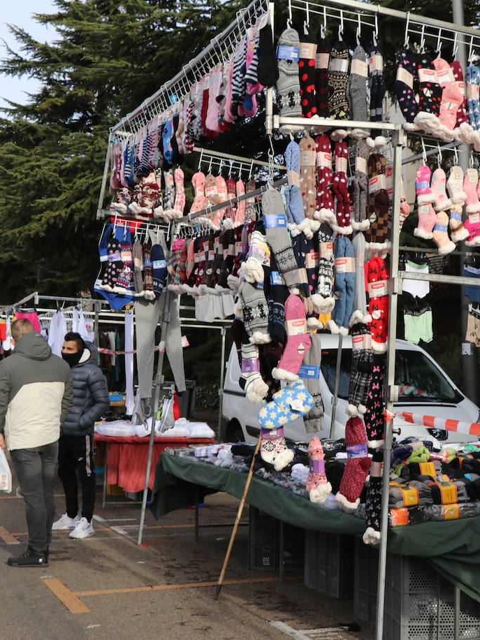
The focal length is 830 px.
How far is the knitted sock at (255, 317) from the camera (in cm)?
504.3
